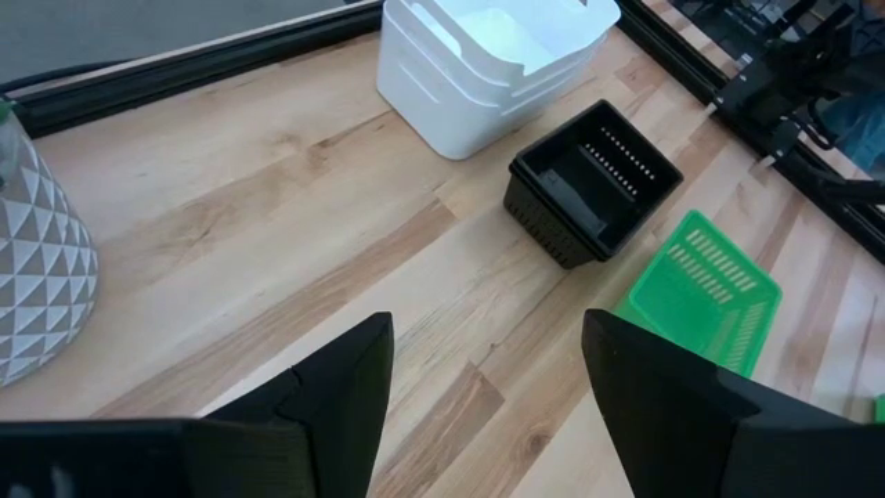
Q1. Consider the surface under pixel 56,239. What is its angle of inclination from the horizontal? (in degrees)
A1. Around 89°.

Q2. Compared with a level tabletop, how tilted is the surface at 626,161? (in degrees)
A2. Around 81°.

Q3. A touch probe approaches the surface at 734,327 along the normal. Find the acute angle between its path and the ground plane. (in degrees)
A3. Around 2°.

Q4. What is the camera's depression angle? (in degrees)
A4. Around 55°.

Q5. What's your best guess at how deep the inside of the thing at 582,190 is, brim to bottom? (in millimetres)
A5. Around 59 millimeters.

